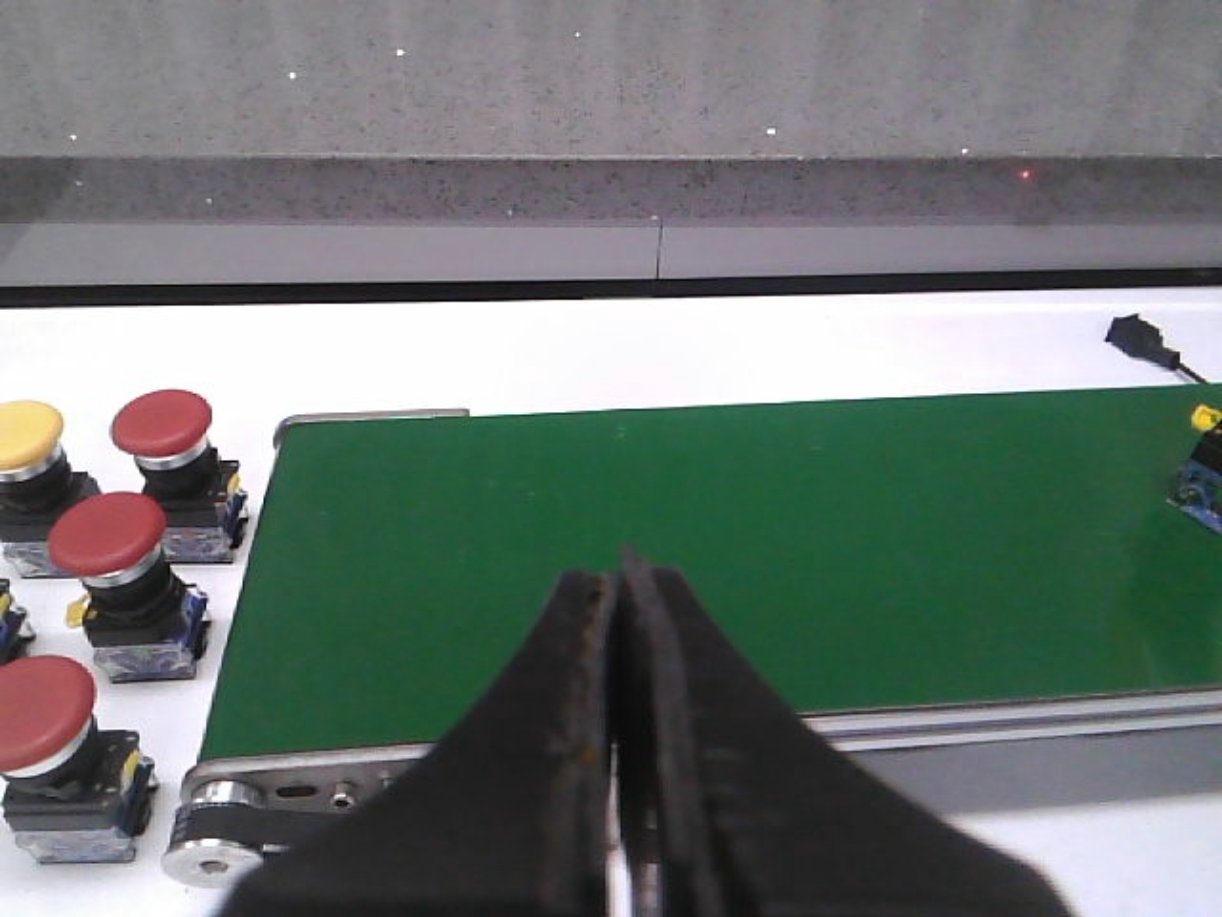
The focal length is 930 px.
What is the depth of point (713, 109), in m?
0.568
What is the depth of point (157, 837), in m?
0.329
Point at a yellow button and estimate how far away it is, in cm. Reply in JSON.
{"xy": [31, 425], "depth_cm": 37.3}
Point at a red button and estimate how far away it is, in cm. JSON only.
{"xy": [48, 692], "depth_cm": 28.6}
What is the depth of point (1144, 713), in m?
0.305
